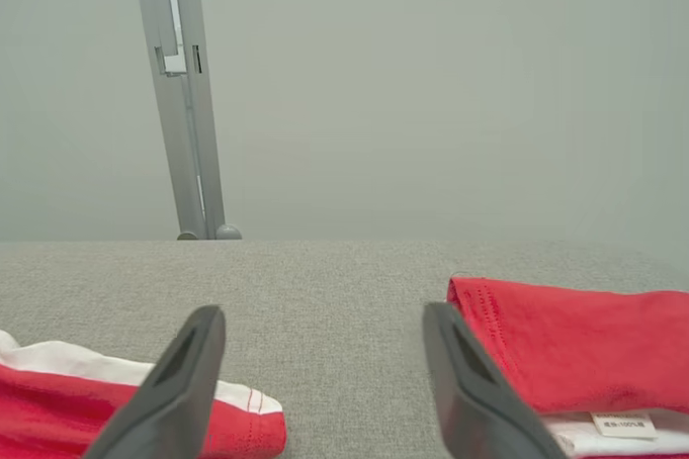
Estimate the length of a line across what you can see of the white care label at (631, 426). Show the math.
Actual size ≈ 2.8 cm
Endpoints: (595, 426), (654, 426)
Size in pixels = 654 - 595 = 59 px
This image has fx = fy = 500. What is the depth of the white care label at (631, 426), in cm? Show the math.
Depth = focal length · actual size / size in pixels = 500 · 2.8 / 59 = 23.7 cm
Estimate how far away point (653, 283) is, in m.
0.395
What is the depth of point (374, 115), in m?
0.693
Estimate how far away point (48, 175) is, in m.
0.735
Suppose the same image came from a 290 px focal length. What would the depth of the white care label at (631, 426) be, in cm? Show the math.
Depth = focal length · actual size / size in pixels = 290 · 2.8 / 59 = 13.8 cm
